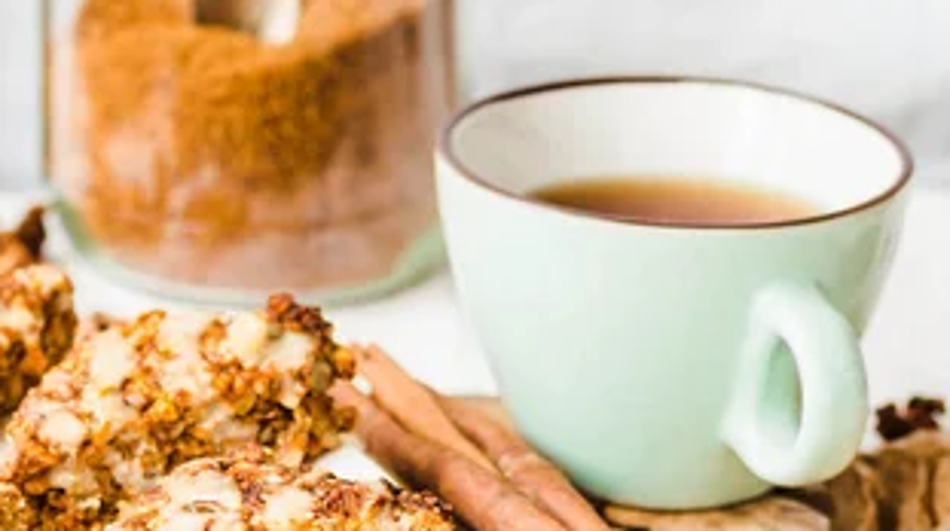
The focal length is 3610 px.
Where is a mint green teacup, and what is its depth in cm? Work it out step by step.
Location: (673, 297)
Endpoints: (447, 138), (862, 401)
Span in the image = √((862 - 447)² + (401 - 138)²) = 491 px
True span ≈ 9.6 cm
Distance from the camera = focal length × true span / span in the image = 3610 × 9.6 / 491 = 70.6 cm
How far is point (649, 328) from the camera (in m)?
0.694
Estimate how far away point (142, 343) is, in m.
0.704
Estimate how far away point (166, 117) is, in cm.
83.7
